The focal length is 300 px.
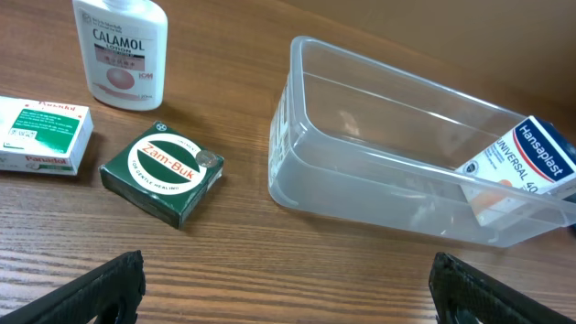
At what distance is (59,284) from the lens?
0.577 feet

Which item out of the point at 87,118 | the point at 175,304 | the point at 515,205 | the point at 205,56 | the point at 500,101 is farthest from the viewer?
the point at 500,101

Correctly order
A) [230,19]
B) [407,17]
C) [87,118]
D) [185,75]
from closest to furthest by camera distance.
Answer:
[87,118]
[185,75]
[230,19]
[407,17]

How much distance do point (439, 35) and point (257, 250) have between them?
0.62 metres

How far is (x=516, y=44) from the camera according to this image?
2.110 ft

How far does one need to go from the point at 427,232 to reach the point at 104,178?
297 millimetres

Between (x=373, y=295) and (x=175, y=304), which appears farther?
(x=373, y=295)

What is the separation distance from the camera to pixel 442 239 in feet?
1.03

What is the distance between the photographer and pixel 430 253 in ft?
0.97

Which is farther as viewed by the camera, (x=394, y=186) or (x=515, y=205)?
(x=515, y=205)

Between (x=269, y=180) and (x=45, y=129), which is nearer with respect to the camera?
(x=45, y=129)

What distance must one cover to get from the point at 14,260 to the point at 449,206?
1.038 ft

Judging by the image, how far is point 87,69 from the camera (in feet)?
0.80

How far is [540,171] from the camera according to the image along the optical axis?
0.995 feet

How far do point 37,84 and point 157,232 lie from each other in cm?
17.5

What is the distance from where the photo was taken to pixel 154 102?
274 mm

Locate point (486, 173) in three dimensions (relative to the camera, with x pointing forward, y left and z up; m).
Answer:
(0.355, -0.240, -0.014)

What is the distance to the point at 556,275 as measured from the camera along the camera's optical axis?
0.34 meters

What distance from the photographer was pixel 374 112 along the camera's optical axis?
0.33m

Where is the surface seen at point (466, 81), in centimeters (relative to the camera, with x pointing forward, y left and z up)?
(63.5, -38.6, 17.3)

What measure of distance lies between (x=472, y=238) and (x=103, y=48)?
389 mm

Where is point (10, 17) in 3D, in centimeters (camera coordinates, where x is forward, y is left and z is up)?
(29.2, 27.4, 14.3)

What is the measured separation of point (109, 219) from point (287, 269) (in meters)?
0.14
